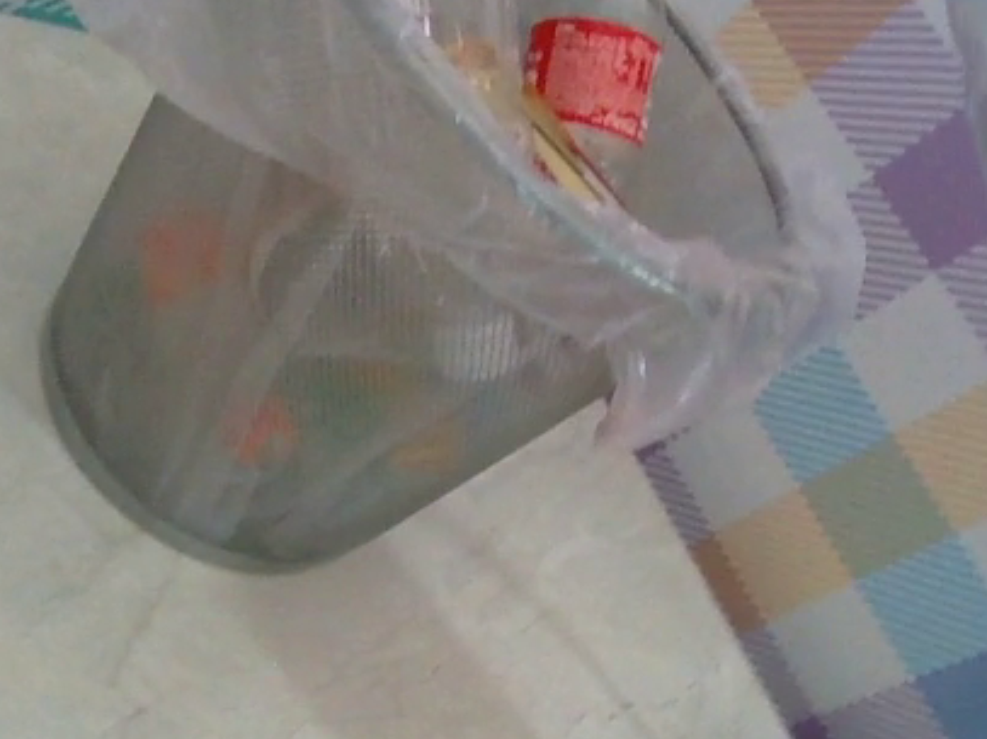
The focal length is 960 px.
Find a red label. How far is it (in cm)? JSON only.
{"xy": [588, 64], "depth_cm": 41.7}
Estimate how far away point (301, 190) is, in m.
0.320
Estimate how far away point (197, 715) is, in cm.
43.0
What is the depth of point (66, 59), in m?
0.582
